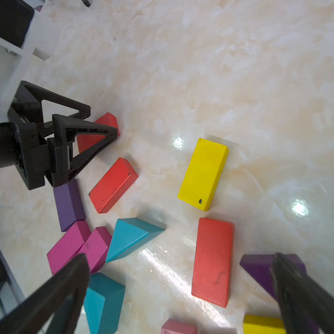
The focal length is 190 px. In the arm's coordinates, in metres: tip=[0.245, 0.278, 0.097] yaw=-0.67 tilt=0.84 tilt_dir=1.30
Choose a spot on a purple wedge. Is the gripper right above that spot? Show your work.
Purple wedge: pixel (257, 267)
Spot straight below the gripper: (214, 249)
Gap right in the image ~ 0.034 m
Gap up in the image ~ -0.008 m
Image right, in the arm's axes = (cos(yaw), sin(yaw)) = (cos(-0.67), sin(-0.67)) = (0.784, -0.621)
Image up, in the arm's axes = (-sin(yaw), cos(yaw)) = (0.621, 0.784)
Move = gap right * image right + gap up * image up = 0.034 * (0.784, -0.621) + (-0.008) * (0.621, 0.784) = (0.022, -0.027) m
Target = tip + move = (0.245, 0.278) + (0.022, -0.027) = (0.267, 0.251) m
Length of the move = sqrt(0.022**2 + (-0.027)**2) = 0.035 m
Lined up (within 0.02 m)? 0.035 >= 0.02, so no
